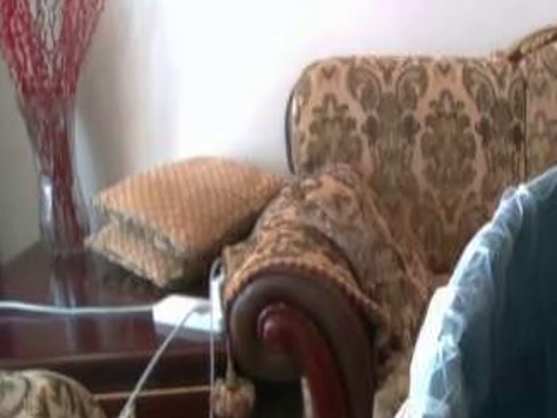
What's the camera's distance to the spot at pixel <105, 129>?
That's 2.18 metres.
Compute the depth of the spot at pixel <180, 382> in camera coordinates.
I'd estimate 1.42 metres.
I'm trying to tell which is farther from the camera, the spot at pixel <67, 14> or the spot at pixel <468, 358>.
The spot at pixel <67, 14> is more distant.
